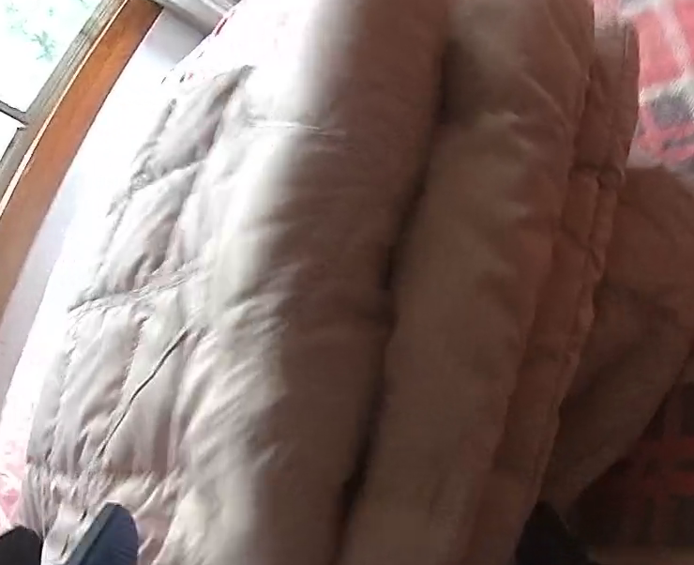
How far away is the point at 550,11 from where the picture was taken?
9.7 cm

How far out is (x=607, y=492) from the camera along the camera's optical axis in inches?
4.84

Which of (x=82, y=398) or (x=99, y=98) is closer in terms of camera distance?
(x=82, y=398)

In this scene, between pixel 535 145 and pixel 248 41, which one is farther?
pixel 248 41

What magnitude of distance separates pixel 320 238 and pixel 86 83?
1.916 m

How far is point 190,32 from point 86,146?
0.633 meters

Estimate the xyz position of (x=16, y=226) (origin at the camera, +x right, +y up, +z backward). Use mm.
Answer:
(-948, 191, -1474)

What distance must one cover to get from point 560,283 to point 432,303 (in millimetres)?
25

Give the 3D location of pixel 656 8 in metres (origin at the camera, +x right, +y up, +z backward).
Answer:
(0.114, 0.107, -0.177)

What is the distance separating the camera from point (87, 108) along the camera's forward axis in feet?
5.482

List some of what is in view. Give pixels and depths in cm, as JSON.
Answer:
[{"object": "stacked layers", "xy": [417, 331], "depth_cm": 8.6}]

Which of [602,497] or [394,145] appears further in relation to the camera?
[602,497]

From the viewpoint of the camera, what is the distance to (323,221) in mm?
90

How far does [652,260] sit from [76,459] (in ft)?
0.577

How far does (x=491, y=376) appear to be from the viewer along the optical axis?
83mm

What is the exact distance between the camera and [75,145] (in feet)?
5.336

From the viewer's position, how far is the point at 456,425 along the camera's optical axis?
81 millimetres

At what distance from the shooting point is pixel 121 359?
0.546ft
